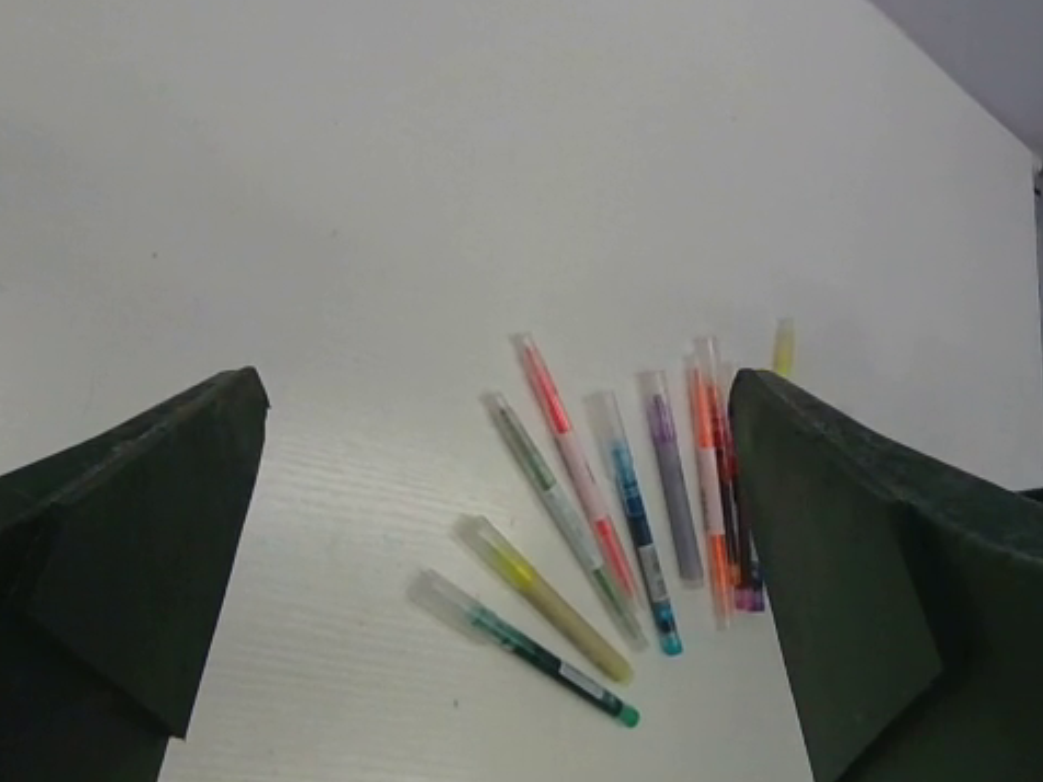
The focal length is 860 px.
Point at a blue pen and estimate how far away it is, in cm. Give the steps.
Location: (603, 412)
Endpoints: (598, 393), (675, 654)
Size in the image = sqrt((675 - 598)**2 + (654 - 393)**2) = 272 px
Real size ~ 13.9 cm
Depth = focal length * real size / size in the image = 860 * 13.9 / 272 = 43.9 cm
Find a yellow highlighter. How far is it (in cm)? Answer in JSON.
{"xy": [476, 533], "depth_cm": 38.7}
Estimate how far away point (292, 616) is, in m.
0.330
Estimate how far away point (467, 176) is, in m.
0.423
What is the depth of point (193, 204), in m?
0.337
